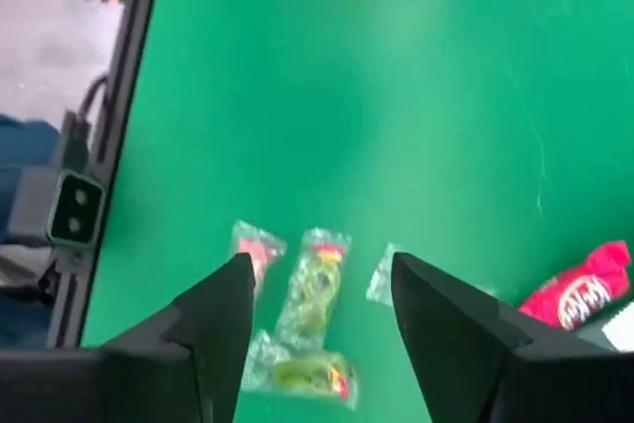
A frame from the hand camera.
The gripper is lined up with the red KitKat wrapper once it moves 16cm to the right and 7cm down.
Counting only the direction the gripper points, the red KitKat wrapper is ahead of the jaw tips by 9cm.
